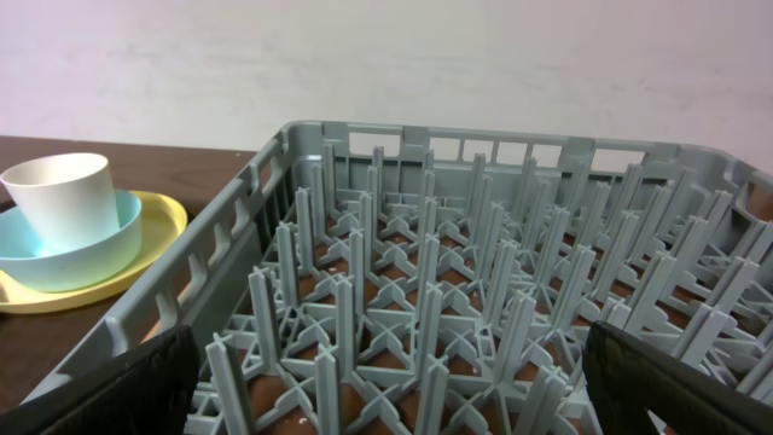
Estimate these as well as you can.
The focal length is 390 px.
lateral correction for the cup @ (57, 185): left
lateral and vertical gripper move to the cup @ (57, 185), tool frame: 26 cm to the left / 3 cm down
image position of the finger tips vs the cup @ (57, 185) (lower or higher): lower
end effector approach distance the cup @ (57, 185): 21 cm
